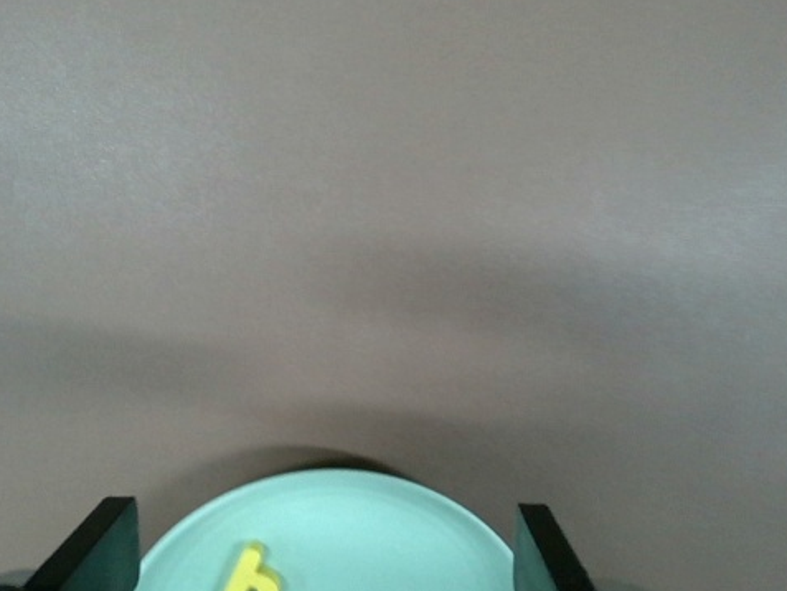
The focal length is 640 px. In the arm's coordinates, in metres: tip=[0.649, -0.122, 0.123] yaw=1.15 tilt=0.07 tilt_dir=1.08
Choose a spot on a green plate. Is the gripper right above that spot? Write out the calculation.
Green plate: at (398, 578)
Going straight down, the gripper lands at: (326, 402)
Gap right in the picture ~ 0.031 m
Gap up in the picture ~ -0.085 m
Picture right, in the arm's axes = (cos(yaw), sin(yaw)) = (cos(1.15), sin(1.15)) = (0.408, 0.913)
Picture up, in the arm's axes = (-sin(yaw), cos(yaw)) = (-0.913, 0.408)
Move = gap right * picture right + gap up * picture up = 0.031 * (0.408, 0.913) + (-0.085) * (-0.913, 0.408) = (0.090, -0.006) m
Goal = tip + move = (0.649, -0.122) + (0.090, -0.006) = (0.739, -0.128) m
Length of the move = sqrt(0.090**2 + (-0.006)**2) = 0.090 m
Lined up (within 0.02 m)? 0.090 >= 0.02, so no
